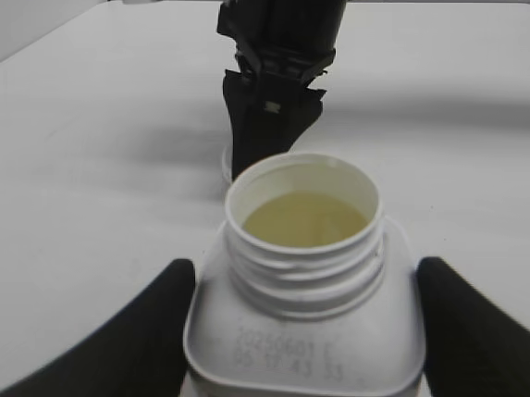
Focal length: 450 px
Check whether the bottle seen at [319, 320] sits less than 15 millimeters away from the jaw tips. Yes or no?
no
